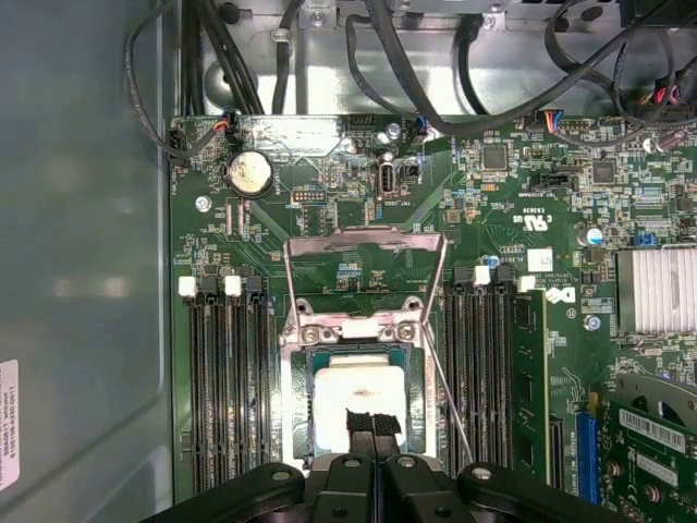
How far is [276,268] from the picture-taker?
0.214 meters

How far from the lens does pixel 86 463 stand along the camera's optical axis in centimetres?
13.8

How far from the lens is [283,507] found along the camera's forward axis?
4.02 inches

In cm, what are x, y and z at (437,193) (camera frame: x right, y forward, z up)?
(4.6, 21.9, 3.8)

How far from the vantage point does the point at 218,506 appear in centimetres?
9.3

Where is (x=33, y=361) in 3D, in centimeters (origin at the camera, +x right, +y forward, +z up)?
(-8.3, 11.3, -2.5)

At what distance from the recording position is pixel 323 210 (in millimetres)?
216

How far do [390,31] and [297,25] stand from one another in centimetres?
10.0

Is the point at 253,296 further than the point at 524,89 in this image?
No

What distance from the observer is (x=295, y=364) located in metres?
0.211

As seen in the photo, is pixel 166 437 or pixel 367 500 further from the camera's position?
pixel 166 437

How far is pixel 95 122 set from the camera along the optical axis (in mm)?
143

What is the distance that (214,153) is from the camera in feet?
0.702

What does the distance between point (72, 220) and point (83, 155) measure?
22 millimetres

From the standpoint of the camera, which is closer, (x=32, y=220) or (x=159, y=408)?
(x=32, y=220)

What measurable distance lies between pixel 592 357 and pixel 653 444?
0.179 ft

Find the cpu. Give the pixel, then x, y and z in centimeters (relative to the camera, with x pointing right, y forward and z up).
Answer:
[365, 388], at (0.9, 20.8, -5.8)

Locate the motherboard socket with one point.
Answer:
(304, 381)

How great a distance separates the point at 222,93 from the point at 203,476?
0.196m
